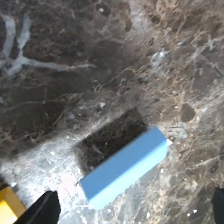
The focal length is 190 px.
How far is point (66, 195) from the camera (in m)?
0.131
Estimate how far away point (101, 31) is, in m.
0.128
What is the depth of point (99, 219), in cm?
14.3
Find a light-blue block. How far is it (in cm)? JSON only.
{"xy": [125, 166], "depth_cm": 11.7}
